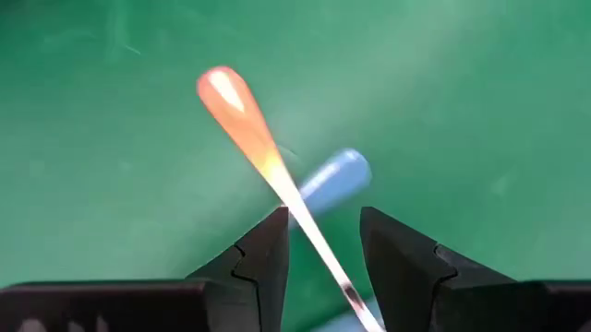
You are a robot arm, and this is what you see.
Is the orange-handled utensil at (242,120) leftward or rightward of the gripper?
Left

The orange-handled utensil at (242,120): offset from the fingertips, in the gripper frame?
1.4 inches to the left, 1.1 inches up and 1.7 inches forward

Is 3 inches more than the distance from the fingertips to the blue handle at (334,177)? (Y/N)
Y

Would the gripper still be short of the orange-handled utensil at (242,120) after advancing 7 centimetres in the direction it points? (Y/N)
N

